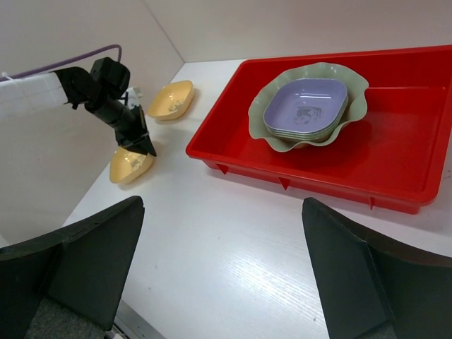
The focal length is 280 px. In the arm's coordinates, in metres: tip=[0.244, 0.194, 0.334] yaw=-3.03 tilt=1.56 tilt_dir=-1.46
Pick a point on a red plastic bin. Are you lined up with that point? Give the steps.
Red plastic bin: at (383, 162)
Going straight down, the gripper lands at: (334, 317)
Gap right in the image ~ 0.130 m
Gap up in the image ~ 0.218 m
Image right, in the arm's axes = (cos(yaw), sin(yaw)) = (cos(-3.03), sin(-3.03)) = (-0.994, -0.111)
Image up, in the arm's axes = (-sin(yaw), cos(yaw)) = (0.111, -0.994)
Move = gap right * image right + gap up * image up = 0.130 * (-0.994, -0.111) + 0.218 * (0.111, -0.994) = (-0.105, -0.231) m
New position = tip + move = (0.244, 0.194) + (-0.105, -0.231) = (0.139, -0.037) m
Distance to move = sqrt((-0.105)**2 + (-0.231)**2) = 0.254 m
Lined up (within 0.02 m)? 0.254 >= 0.02, so no
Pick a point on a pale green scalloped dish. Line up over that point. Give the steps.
Pale green scalloped dish: at (357, 85)
Going straight down, the gripper lands at: (334, 317)
Gap right in the image ~ 0.132 m
Gap up in the image ~ 0.351 m
Image right, in the arm's axes = (cos(yaw), sin(yaw)) = (cos(-3.03), sin(-3.03)) = (-0.994, -0.111)
Image up, in the arm's axes = (-sin(yaw), cos(yaw)) = (0.111, -0.994)
Move = gap right * image right + gap up * image up = 0.132 * (-0.994, -0.111) + 0.351 * (0.111, -0.994) = (-0.092, -0.364) m
New position = tip + move = (0.244, 0.194) + (-0.092, -0.364) = (0.152, -0.170) m
Distance to move = sqrt((-0.092)**2 + (-0.364)**2) = 0.375 m
Lined up before the move (within 0.02 m)? 0.375 >= 0.02, so no
